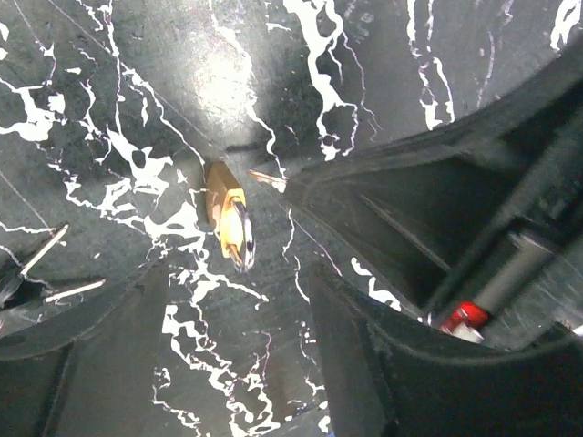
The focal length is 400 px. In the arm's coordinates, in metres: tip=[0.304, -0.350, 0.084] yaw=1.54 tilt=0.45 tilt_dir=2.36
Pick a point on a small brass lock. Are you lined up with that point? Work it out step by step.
Small brass lock: pixel (226, 200)
Going straight down, the gripper lands at: (196, 190)
Offset right in the image ≈ 0.008 m
Offset up in the image ≈ 0.008 m (measured parallel to the ground, though from here the point appears below the landing spot)
Image right, in the arm's axes = (cos(yaw), sin(yaw)) = (cos(1.54), sin(1.54)) = (0.031, 1.000)
Image up, in the arm's axes = (-sin(yaw), cos(yaw)) = (-1.000, 0.031)
Move = offset right × image right + offset up × image up = 0.008 × (0.031, 1.000) + 0.008 × (-1.000, 0.031) = (-0.008, 0.008) m
New position = tip + move = (0.304, -0.350) + (-0.008, 0.008) = (0.296, -0.342) m
Distance to move = √((-0.008)² + 0.008²) = 0.011 m
Lined up (within 0.02 m)? 0.011 < 0.02, so yes
